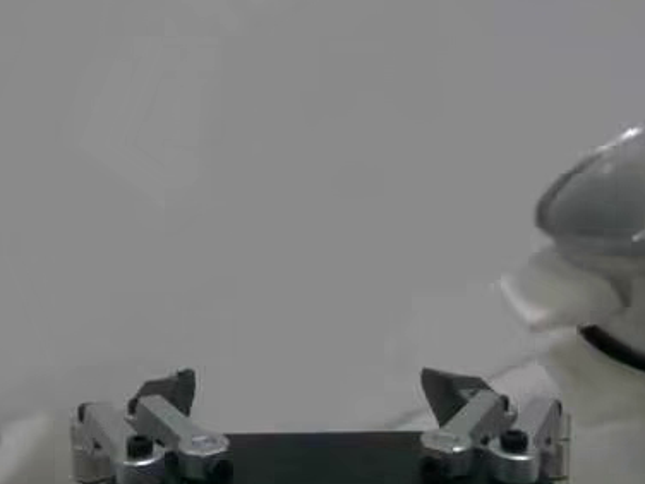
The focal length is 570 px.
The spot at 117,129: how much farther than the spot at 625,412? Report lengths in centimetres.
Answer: The gap is 31.5 cm.
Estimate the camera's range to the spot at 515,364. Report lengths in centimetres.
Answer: Around 66.1 cm.
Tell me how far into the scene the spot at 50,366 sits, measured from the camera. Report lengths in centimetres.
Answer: Estimated at 66.1 cm.
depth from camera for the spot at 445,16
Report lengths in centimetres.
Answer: Roughly 59.7 cm.
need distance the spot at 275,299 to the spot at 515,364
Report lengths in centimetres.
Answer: Looks like 28.3 cm.
